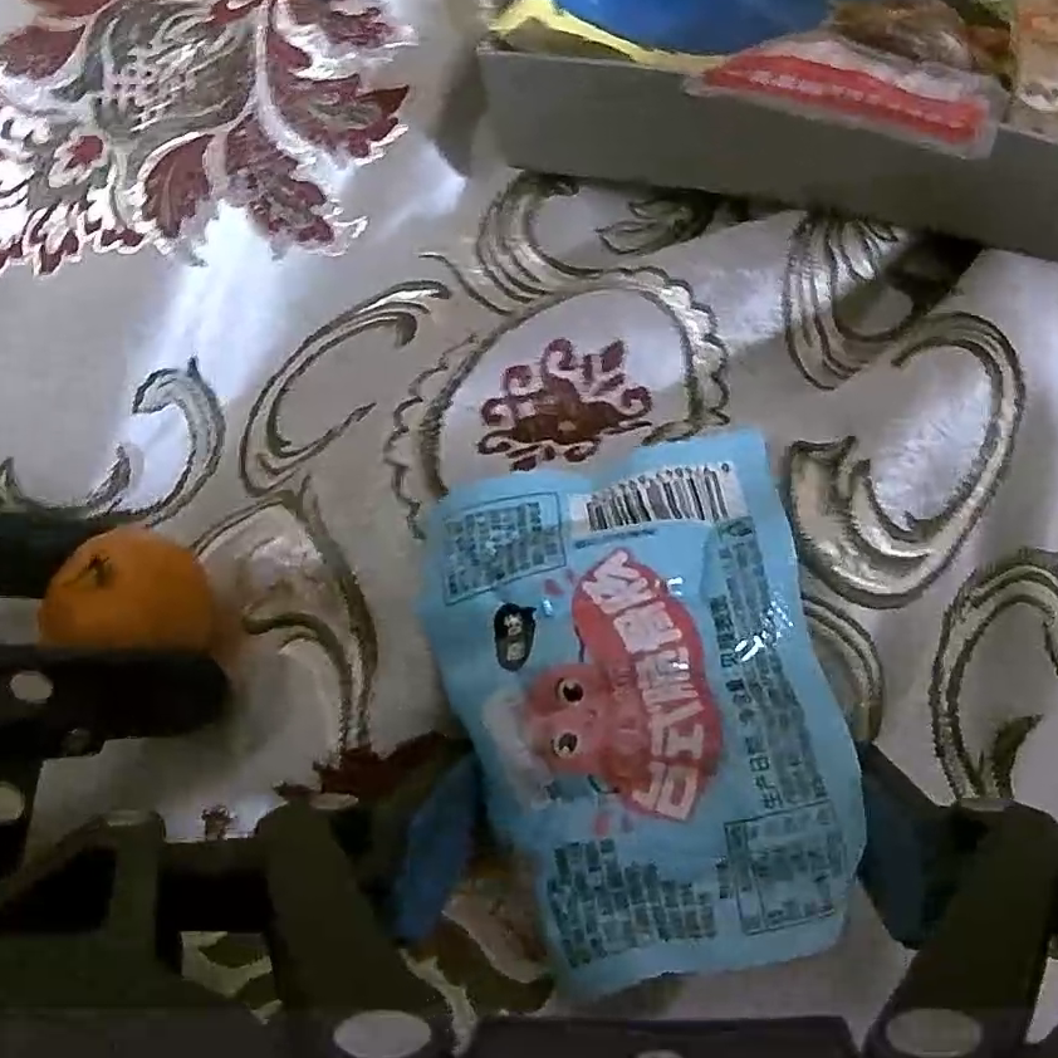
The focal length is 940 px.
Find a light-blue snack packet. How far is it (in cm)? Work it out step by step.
Pixel: (618, 633)
Edges: (483, 765), (818, 666)
Size in pixels = sqrt((818 - 483)^2 + (765 - 666)^2) = 349 px
Actual size ≈ 5.1 cm
Depth = focal length * actual size / size in pixels = 940 * 5.1 / 349 = 13.7 cm
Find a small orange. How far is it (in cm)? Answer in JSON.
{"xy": [130, 587], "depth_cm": 15.5}
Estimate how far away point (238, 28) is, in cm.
23.0
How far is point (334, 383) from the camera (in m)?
0.222
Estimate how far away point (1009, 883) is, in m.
0.077
